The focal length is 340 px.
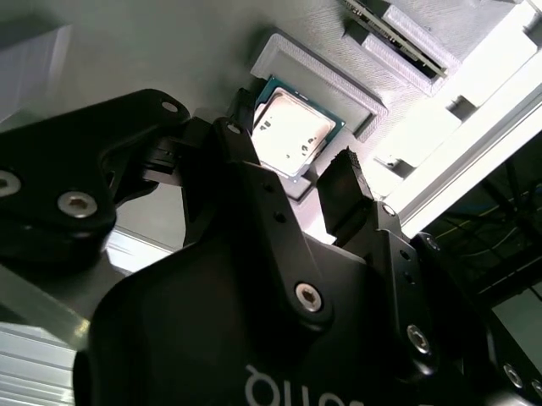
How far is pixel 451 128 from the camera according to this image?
166 mm

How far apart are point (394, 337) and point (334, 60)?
0.11 metres

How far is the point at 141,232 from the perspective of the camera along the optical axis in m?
0.20

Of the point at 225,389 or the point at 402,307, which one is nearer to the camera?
the point at 225,389

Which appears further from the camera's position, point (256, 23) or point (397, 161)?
point (397, 161)

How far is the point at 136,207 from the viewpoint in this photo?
0.18 meters

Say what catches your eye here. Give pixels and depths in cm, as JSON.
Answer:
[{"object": "cpu", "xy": [291, 128], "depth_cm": 14.2}]

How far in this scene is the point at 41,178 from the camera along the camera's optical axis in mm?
64

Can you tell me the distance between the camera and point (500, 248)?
1394mm

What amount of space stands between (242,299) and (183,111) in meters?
0.07

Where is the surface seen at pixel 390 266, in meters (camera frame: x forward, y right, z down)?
(0.092, 0.033, 0.018)

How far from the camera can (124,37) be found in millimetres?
132

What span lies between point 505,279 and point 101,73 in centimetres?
126.6

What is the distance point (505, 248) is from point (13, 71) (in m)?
1.69

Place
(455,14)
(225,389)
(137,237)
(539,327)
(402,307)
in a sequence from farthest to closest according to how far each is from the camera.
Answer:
(539,327), (137,237), (455,14), (402,307), (225,389)

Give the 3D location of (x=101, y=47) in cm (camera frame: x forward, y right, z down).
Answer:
(13.4, -6.8, -6.2)

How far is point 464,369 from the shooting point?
8.9cm

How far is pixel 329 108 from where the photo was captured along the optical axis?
141mm
